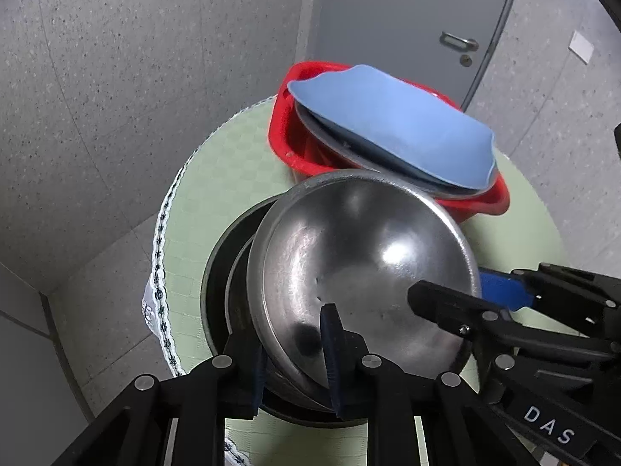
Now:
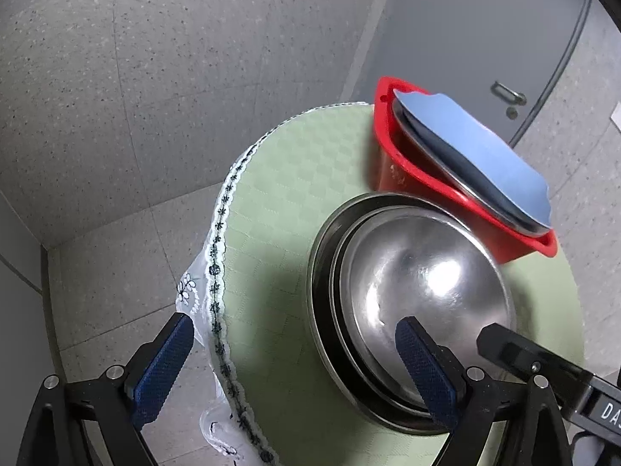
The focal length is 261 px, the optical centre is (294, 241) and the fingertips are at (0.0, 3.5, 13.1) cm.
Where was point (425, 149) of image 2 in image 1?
[324, 139]
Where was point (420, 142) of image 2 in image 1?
[318, 132]
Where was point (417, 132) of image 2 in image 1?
[317, 121]
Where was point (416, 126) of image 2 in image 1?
[312, 117]
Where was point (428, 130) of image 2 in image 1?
[325, 119]
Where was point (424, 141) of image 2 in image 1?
[323, 130]
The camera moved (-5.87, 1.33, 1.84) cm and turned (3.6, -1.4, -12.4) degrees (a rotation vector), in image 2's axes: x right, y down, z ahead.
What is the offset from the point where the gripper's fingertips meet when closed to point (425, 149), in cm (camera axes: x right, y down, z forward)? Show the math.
Same point in image 1: (324, 139)
Lens distortion: too large to triangulate
Depth by eye ≈ 18.3 cm
Right of the camera ≈ 10.6 cm
Down from the camera ≈ -7.4 cm
Offset = (right, down, depth) - fingertips = (10.6, -7.4, 18.3) - (0.0, 3.5, 13.1) = (10.6, -10.9, 5.2) cm
Between the fingers? no
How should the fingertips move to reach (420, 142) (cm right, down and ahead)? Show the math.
Same point in image 1: (318, 132)
Lens distortion: too large to triangulate
Depth by eye ≈ 18.6 cm
Right of the camera ≈ 10.3 cm
Down from the camera ≈ -8.2 cm
Offset = (right, down, depth) - fingertips = (10.3, -8.2, 18.6) - (0.0, 3.5, 13.1) = (10.3, -11.7, 5.5) cm
Between the fingers? no
